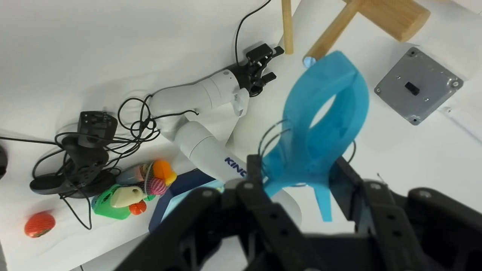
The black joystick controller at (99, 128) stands 6 cm high.
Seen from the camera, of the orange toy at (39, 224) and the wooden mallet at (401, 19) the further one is the orange toy.
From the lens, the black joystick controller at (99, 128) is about 52 cm away.
